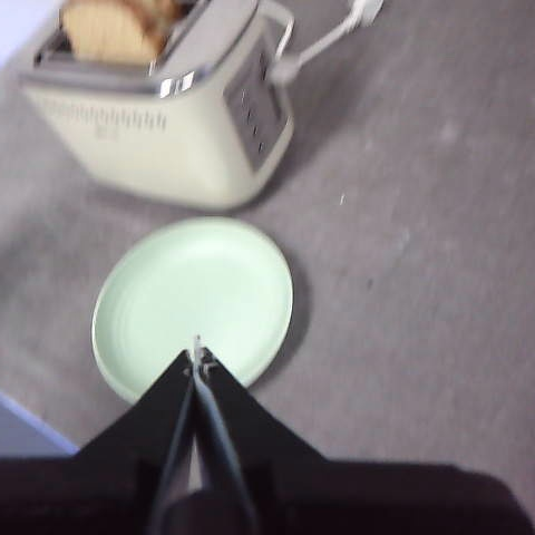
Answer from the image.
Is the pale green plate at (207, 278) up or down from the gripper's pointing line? Down
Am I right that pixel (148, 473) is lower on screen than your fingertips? Yes
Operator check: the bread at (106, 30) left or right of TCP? Left
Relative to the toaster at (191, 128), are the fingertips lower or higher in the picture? Lower
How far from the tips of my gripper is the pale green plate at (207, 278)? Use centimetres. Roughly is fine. 37 cm
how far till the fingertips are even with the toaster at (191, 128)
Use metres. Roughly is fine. 0.33 m
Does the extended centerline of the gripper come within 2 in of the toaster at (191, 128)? Yes
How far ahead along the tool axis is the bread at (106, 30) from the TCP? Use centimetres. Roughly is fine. 37 cm
